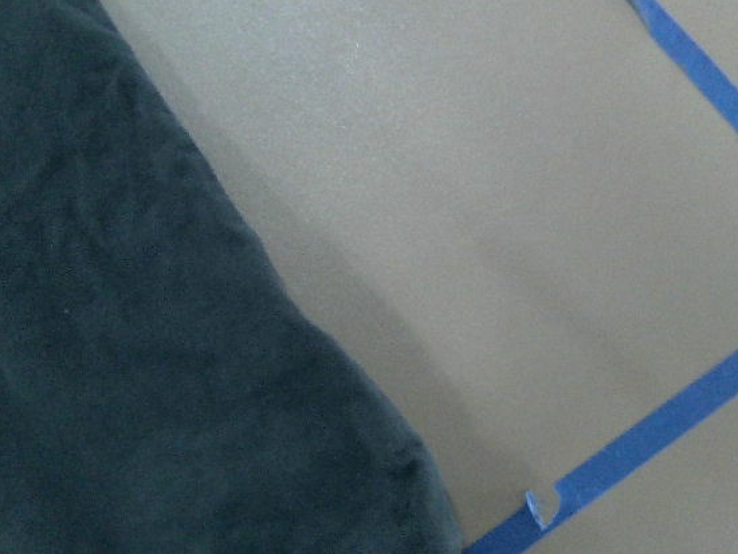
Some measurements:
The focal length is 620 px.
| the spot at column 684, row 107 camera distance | 0.20 m. |
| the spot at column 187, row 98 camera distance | 0.22 m. |
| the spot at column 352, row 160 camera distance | 0.21 m. |
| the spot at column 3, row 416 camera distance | 0.20 m. |
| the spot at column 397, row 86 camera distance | 0.21 m. |
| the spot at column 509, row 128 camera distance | 0.21 m. |
